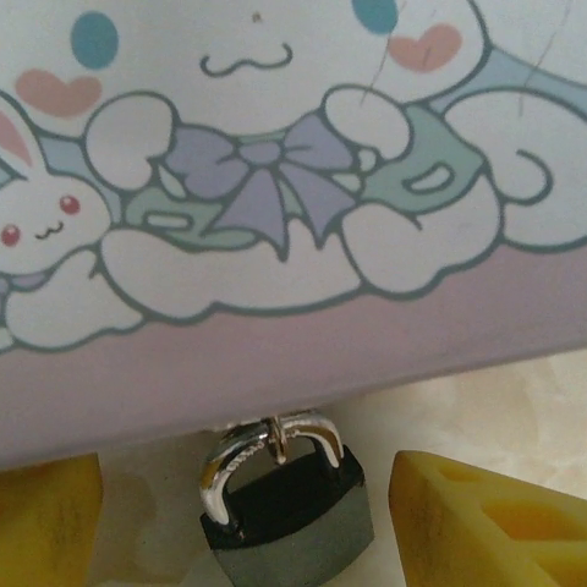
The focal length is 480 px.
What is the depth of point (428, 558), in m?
0.077
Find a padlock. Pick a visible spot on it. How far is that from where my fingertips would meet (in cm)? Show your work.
Where the fingertips would meet: at (246, 473), depth ≈ 9.4 cm
Padlock: at (295, 526), depth ≈ 9.0 cm
Ahead = object depth - fingertip depth = 9.0 - 9.4 = -0.4 cm
Right of the fingertips ≈ 0.9 cm
Down from the fingertips ≈ 0.9 cm
Distance = √(ahead² + right² + down²) = √((-0.4)² + 0.9² + 0.9²) = 1.3 cm
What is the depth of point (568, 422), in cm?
12.2
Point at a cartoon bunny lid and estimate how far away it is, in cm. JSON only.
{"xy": [168, 217], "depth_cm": 5.1}
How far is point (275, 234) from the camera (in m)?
0.051
